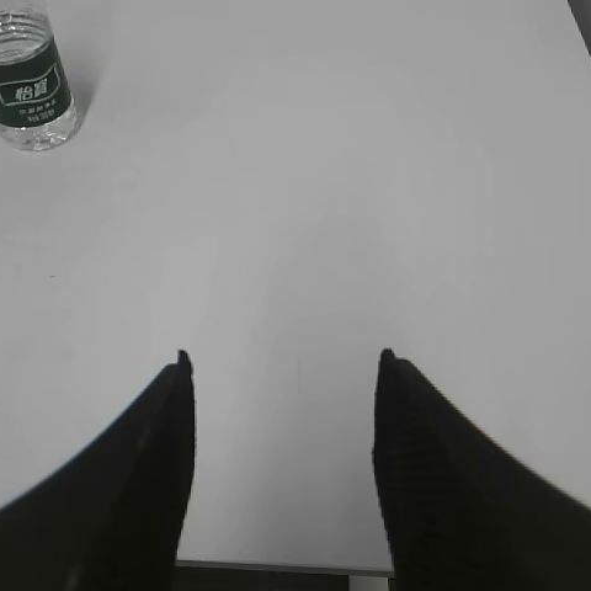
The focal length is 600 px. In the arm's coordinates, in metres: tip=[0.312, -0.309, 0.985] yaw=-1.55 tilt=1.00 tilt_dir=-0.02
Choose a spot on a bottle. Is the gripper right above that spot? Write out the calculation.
Bottle: at (16, 79)
Spot straight below the gripper: (252, 559)
Offset right in the picture ≈ -0.159 m
Offset up in the picture ≈ 0.279 m
Picture right, in the arm's axes = (cos(yaw), sin(yaw)) = (cos(-1.55), sin(-1.55)) = (0.021, -1.000)
Picture up, in the arm's axes = (-sin(yaw), cos(yaw)) = (1.000, 0.021)
Move = offset right × picture right + offset up × picture up = -0.159 × (0.021, -1.000) + 0.279 × (1.000, 0.021) = (0.276, 0.165) m
Target = tip + move = (0.312, -0.309) + (0.276, 0.165) = (0.588, -0.144) m
Distance to move = √(0.276² + 0.165²) = 0.322 m
Lined up (within 0.02 m)? 0.322 ≥ 0.02, so no
